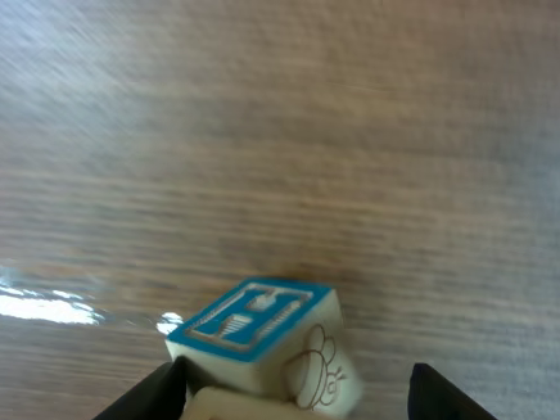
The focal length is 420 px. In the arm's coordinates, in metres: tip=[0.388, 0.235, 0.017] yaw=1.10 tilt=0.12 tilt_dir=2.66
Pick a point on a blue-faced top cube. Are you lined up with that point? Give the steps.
Blue-faced top cube: at (242, 325)
Spot straight below the gripper: (295, 383)
Offset right in the image ≈ -0.012 m
Offset up in the image ≈ 0.014 m
Image right, in the arm's axes = (cos(yaw), sin(yaw)) = (cos(1.10), sin(1.10)) = (0.454, 0.891)
Image up, in the arm's axes = (-sin(yaw), cos(yaw)) = (-0.891, 0.454)
Move = offset right × image right + offset up × image up = -0.012 × (0.454, 0.891) + 0.014 × (-0.891, 0.454) = (-0.018, -0.004) m
Target = tip + move = (0.388, 0.235) + (-0.018, -0.004) = (0.370, 0.231) m
Distance to move = √((-0.018)² + (-0.004)²) = 0.018 m
Lined up (within 0.02 m)? 0.018 < 0.02, so yes
